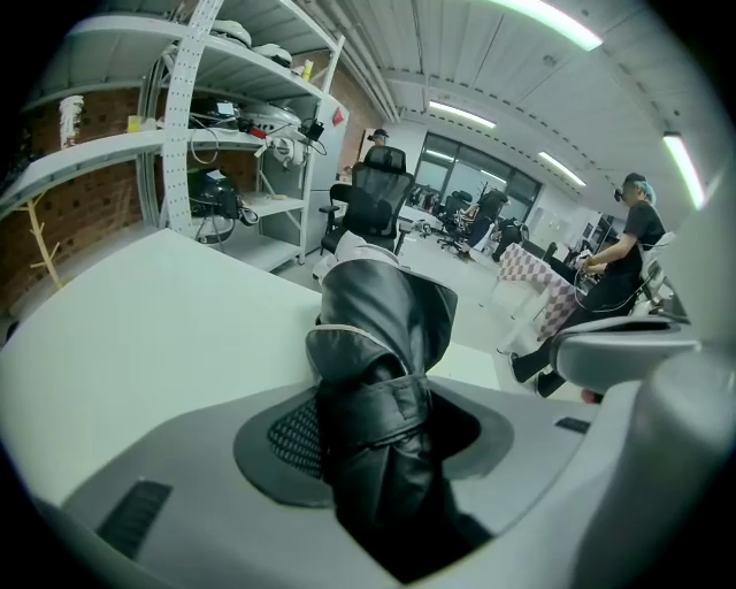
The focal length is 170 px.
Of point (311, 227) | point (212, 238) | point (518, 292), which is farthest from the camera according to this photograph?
point (518, 292)

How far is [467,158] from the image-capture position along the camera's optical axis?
144.78 inches

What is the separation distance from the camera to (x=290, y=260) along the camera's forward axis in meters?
1.636

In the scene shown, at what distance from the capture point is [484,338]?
1.455 m

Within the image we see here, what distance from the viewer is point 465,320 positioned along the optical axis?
5.309ft

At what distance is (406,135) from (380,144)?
3.113 metres

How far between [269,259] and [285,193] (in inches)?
24.04

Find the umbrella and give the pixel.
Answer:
(381, 346)

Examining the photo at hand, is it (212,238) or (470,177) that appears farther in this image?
(470,177)

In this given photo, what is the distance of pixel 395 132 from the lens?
3.684 m

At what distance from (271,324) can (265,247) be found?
156.6cm

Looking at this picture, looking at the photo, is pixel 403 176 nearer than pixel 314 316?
No

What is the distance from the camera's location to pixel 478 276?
269.1cm

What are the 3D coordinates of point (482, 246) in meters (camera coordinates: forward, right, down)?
(3.960, 2.840, -1.192)

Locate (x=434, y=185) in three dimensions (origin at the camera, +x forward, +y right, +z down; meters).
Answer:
(4.349, 1.776, -3.061)

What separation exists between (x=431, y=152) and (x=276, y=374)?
5711 mm

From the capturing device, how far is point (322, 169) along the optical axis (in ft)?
4.448

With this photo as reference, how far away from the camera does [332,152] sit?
137.8cm
